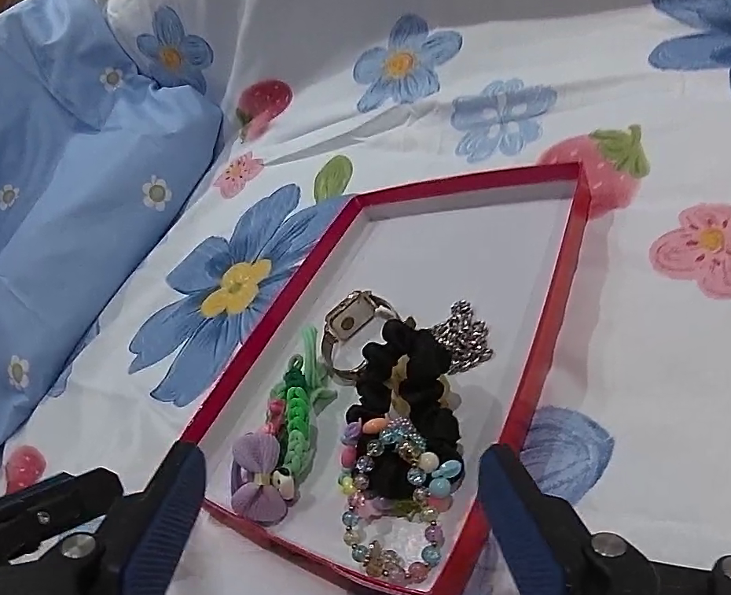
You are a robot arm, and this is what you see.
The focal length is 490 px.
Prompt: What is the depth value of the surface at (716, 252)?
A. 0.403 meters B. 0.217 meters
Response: B.

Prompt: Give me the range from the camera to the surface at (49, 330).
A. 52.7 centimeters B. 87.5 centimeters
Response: A.

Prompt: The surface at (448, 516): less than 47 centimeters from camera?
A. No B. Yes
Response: B.

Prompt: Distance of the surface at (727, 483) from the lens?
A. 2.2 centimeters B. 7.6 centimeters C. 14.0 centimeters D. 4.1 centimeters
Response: C.

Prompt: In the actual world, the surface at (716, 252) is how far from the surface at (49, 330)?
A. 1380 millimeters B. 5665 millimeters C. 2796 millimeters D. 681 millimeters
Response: D.

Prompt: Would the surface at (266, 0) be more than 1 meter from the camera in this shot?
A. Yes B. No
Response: B.

